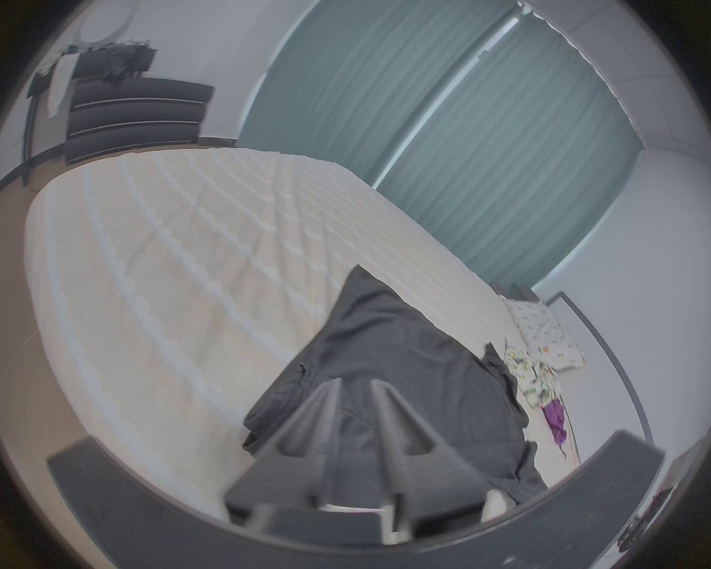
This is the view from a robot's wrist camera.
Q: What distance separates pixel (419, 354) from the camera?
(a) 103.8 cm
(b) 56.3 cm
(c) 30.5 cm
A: (c)
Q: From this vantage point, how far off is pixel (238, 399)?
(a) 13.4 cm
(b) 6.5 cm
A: (a)
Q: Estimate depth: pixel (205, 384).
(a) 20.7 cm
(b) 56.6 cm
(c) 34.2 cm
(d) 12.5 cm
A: (d)
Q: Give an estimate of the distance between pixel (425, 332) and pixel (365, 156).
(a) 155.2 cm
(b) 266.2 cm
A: (a)
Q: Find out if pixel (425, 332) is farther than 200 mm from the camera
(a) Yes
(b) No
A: (a)
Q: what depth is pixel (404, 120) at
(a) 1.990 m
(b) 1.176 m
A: (b)
